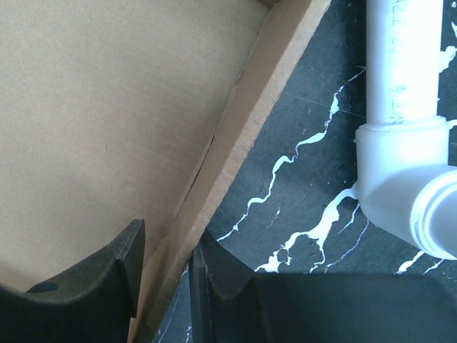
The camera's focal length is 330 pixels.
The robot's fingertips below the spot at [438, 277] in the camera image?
no
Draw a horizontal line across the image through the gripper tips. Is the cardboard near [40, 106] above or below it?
above
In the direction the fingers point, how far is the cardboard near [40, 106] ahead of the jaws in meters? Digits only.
0.044
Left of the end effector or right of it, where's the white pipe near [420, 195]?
right
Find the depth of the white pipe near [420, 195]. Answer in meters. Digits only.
0.117
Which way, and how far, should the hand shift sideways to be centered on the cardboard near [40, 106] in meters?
left by 0.057
